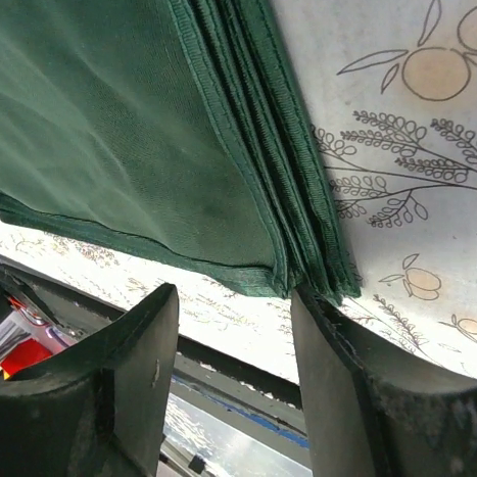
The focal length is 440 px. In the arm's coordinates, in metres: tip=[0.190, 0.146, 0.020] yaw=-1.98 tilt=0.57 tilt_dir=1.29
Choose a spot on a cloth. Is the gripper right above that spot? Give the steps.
Cloth: at (104, 96)
Spot straight below the gripper: (252, 266)
Offset right in the image ~ -0.052 m
Offset up in the image ~ 0.050 m
Image right, in the arm's axes = (cos(yaw), sin(yaw)) = (cos(-1.98), sin(-1.98)) = (-0.398, -0.917)
Image up, in the arm's axes = (-sin(yaw), cos(yaw)) = (0.917, -0.398)
Move = offset right * image right + offset up * image up = -0.052 * (-0.398, -0.917) + 0.050 * (0.917, -0.398) = (0.067, 0.028) m
Goal = tip + move = (0.190, 0.146) + (0.067, 0.028) = (0.257, 0.174) m
Length of the move = sqrt(0.067**2 + 0.028**2) = 0.073 m
Lined up (within 0.02 m)? 0.073 >= 0.02, so no
